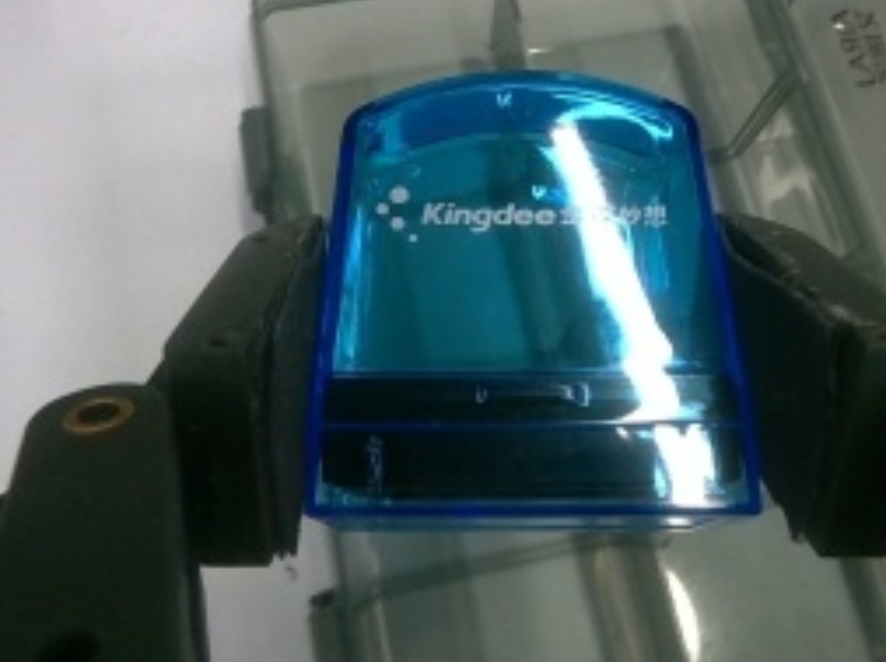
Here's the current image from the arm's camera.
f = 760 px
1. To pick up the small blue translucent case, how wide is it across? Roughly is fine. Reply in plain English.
Width-wise, the small blue translucent case comes in at 2 inches.
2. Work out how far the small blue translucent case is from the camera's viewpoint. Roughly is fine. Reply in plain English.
The small blue translucent case appears at a camera distance of 3 inches.
